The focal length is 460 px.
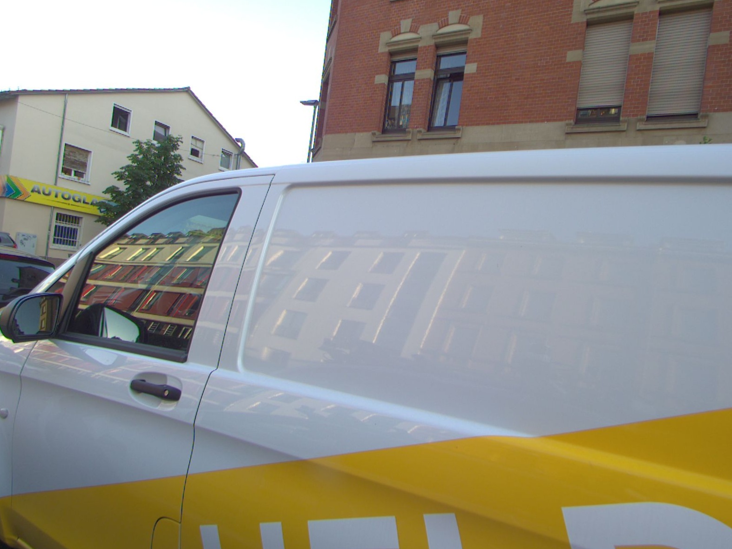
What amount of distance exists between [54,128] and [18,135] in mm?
1742

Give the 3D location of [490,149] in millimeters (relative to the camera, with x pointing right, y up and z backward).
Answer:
(306, 297, -1140)

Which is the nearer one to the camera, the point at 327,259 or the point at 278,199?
the point at 327,259

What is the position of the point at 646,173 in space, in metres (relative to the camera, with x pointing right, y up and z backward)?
(0.68, 0.24, -1.11)

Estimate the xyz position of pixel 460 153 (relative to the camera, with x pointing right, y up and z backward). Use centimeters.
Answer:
(25, 31, -122)

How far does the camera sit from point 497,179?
3.76ft

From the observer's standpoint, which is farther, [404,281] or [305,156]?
[305,156]

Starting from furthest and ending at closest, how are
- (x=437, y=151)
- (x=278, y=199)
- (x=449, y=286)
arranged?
(x=278, y=199) > (x=437, y=151) > (x=449, y=286)

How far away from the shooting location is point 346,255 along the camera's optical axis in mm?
1303

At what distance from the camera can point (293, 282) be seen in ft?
4.87

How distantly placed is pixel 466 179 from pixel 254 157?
633 mm

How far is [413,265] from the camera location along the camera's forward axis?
1193 mm

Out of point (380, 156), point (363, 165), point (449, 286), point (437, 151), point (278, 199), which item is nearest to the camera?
point (449, 286)

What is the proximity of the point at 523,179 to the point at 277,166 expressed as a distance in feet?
2.35

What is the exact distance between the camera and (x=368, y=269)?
4.17 ft

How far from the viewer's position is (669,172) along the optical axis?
1.09 m

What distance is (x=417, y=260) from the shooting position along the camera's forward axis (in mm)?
1200

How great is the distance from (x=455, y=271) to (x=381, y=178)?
452mm

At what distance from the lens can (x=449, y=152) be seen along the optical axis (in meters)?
1.20

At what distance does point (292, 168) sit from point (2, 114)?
94.0 ft

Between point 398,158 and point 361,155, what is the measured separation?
0.11m

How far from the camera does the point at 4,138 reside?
2261 cm

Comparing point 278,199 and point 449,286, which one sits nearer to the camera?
point 449,286
